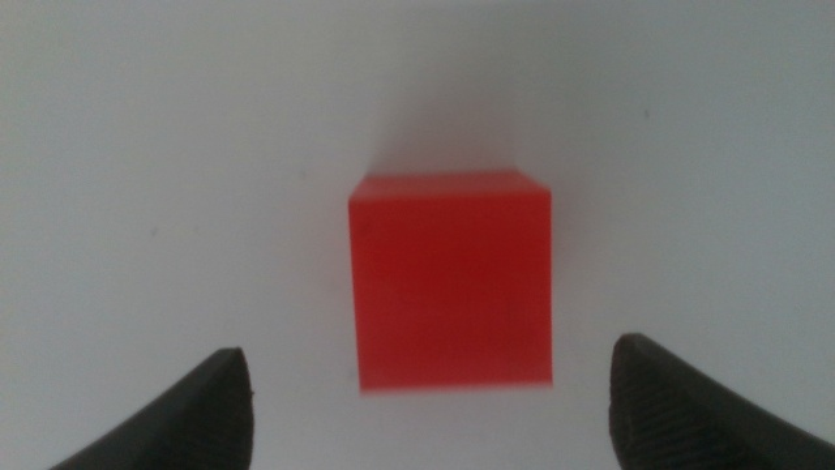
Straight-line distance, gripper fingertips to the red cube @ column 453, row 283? From the end effector fingertips to the red cube @ column 453, row 283 it is 0.029 metres.
